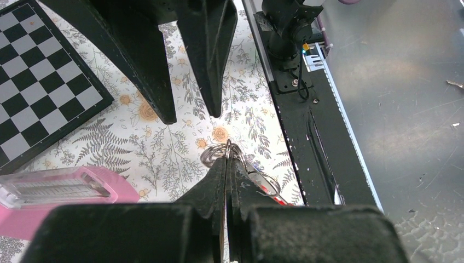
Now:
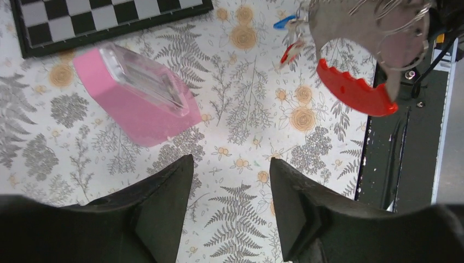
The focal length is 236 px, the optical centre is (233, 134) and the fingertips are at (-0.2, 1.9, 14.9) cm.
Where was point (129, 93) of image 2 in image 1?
[32, 212]
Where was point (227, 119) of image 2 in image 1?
[163, 185]
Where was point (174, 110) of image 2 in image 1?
[102, 201]
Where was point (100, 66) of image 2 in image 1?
out of view
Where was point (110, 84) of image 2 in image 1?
[5, 213]
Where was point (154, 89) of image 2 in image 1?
[66, 195]
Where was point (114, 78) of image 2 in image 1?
[7, 207]
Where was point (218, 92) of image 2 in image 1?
[146, 165]
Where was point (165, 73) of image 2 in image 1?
[84, 172]
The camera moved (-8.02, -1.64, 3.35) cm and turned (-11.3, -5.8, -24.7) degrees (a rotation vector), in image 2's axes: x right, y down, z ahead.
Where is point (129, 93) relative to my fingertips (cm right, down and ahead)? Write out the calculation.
Match in image 1: (32, 212)
Lens distortion: small
Without the rotation = (32, 212) rotated by (11.3, 5.8, 24.7) degrees = (68, 83)
Parallax in x = 68 − 129 = -61 px
Pixels from centre = 68 − 233 = -165 px
Depth = (focal length × move right − pixels from centre × move ahead) / parallax = (236 × (-8.02) − (-165) × 3.35) / (-61) = (-1892.72 − (-552.75)) / (-61) = -1339.97 / (-61) = 22.0 cm
Right of the camera = (x − centre x) × depth / focal length = (129 − 233) × 22.0 / 236 = -9.7 cm
Down from the camera = (y − centre y) × depth / focal length = (93 − 134) × 22.0 / 236 = -3.8 cm
Offset = (right, down, depth) − fingertips = (-9.7, -3.8, 22.0) − (-0.2, 1.9, 14.9) = (-9.5, -5.7, 7.1) cm
Between the fingers? no
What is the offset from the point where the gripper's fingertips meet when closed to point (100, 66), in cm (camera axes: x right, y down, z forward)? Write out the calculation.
Match in image 1: out of view, so can't triangulate
Depth by eye ≈ 19.2 cm
Right of the camera = (x − centre x) × depth / focal length = (100 − 233) × 19.2 / 236 = -10.8 cm
Down from the camera = (y − centre y) × depth / focal length = (66 − 134) × 19.2 / 236 = -5.5 cm
Offset = (right, down, depth) − fingertips = (-10.8, -5.5, 19.2) − (-0.2, 1.9, 14.9) = (-10.6, -7.4, 4.3) cm
Between the fingers? no
